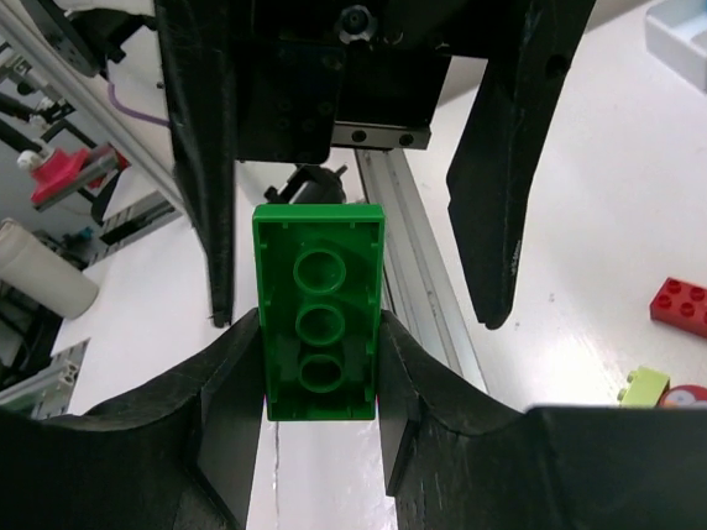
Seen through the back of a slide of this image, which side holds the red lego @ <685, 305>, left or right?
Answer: left
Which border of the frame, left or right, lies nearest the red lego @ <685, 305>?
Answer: right
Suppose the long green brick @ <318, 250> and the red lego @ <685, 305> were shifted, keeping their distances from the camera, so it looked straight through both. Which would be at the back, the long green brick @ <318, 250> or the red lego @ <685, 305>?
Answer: the red lego
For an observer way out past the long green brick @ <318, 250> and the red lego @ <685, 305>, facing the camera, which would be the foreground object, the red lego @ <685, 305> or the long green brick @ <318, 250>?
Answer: the red lego
